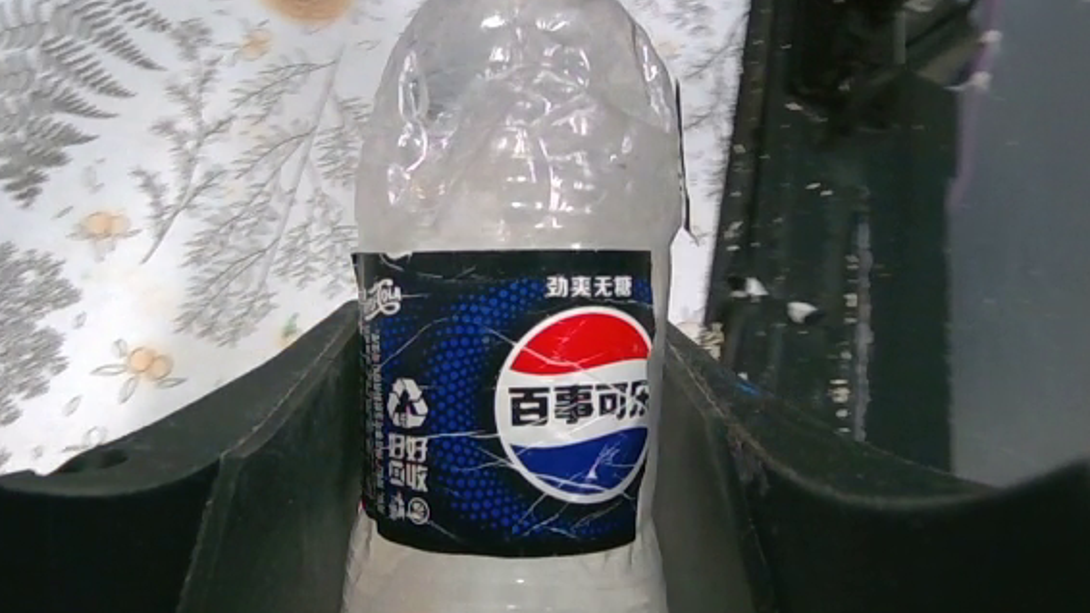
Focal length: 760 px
[request] Planning a pinch grasp on the blue label: how wide is it?
(A) 58 mm
(B) 27 mm
(C) 40 mm
[reply] C
[request] How far off is the Pepsi bottle at pixel (520, 176) from the blue label at pixel (509, 394)?
(A) 62 mm
(B) 14 mm
(C) 29 mm
[reply] C
